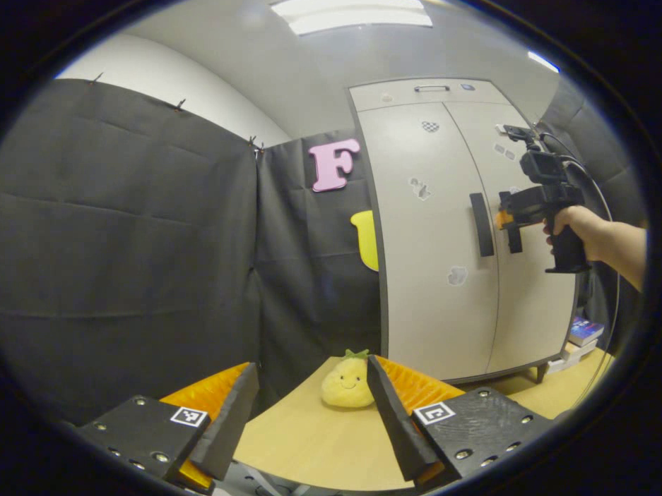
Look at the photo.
1. How far back from the lens is the surface at [328, 413]?
0.496 m
2. Report the point-to-point distance between the surface at [145, 308] and the plush @ [345, 382].
0.710 m
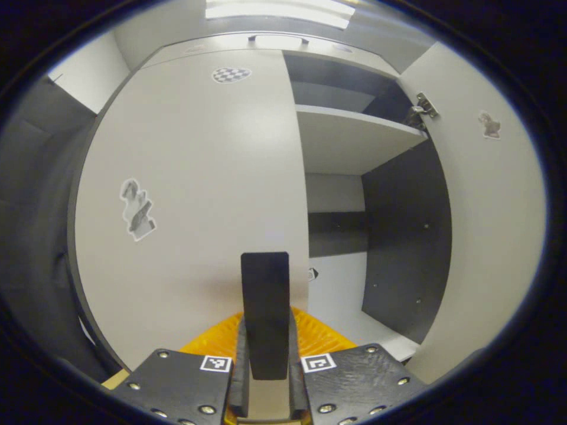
3. How far back from the lens is the surface at [300, 178]?
0.161 m
4. Report the point-to-point distance between the surface at [205, 229] and the surface at [305, 135].
0.228 m
